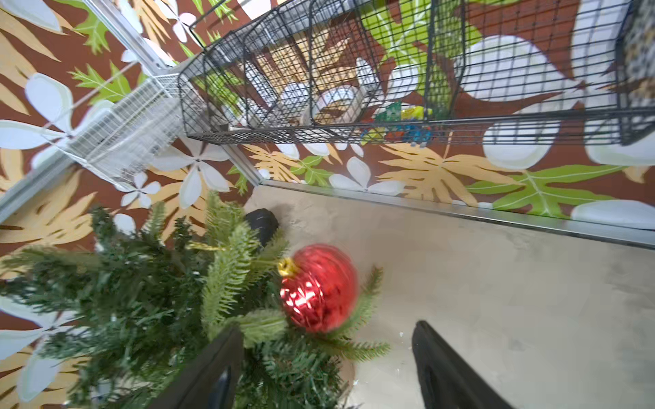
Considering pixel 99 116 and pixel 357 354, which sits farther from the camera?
pixel 99 116

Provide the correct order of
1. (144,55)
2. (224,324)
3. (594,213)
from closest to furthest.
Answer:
(224,324) → (594,213) → (144,55)

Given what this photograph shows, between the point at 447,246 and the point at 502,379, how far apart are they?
0.193 m

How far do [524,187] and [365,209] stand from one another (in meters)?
0.299

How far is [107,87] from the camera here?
0.552 metres

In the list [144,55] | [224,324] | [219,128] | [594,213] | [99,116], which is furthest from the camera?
[219,128]

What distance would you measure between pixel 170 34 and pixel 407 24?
515 mm

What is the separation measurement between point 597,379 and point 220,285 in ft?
1.413

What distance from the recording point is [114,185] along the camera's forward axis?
585mm

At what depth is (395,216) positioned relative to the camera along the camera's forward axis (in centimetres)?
51.8

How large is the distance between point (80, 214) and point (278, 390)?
66.7cm

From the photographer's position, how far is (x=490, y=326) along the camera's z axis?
0.339 m

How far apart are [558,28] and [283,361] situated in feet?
1.255

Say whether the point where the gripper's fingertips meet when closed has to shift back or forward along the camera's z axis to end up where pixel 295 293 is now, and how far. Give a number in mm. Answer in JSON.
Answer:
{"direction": "forward", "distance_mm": 49}

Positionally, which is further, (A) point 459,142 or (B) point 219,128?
(B) point 219,128

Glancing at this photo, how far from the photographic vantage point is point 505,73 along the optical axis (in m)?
0.275

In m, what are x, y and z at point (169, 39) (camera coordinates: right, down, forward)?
(-0.355, -0.348, 0.519)

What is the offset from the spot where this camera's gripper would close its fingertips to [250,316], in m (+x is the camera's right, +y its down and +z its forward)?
(-0.050, 0.018, 0.055)

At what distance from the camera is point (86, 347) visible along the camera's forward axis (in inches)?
6.74

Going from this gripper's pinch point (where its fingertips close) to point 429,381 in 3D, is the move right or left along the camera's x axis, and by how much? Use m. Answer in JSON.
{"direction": "right", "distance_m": 0.037}

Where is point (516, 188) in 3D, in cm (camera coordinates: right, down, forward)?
(32.6, -2.4, 39.2)

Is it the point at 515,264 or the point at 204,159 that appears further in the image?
the point at 204,159

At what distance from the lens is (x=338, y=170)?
0.615 m

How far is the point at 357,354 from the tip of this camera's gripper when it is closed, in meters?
0.142

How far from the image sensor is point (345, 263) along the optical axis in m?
0.158

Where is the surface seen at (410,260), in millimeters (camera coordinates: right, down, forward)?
(164, 103, 448)

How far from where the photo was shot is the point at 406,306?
0.403m
